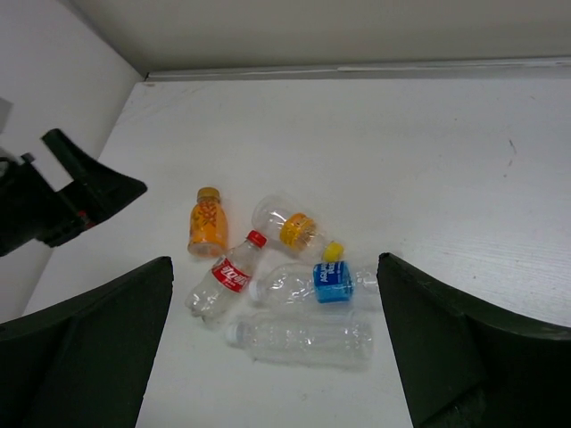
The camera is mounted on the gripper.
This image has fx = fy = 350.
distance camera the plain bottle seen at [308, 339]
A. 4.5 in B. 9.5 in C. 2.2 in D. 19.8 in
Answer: D
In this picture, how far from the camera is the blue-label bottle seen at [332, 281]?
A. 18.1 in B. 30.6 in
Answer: A
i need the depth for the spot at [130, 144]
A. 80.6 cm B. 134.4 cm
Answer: A
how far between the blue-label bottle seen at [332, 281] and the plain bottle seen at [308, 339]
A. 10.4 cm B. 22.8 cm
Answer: A
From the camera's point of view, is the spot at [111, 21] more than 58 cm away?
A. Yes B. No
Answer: A
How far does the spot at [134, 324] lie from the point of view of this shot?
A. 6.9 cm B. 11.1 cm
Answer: B
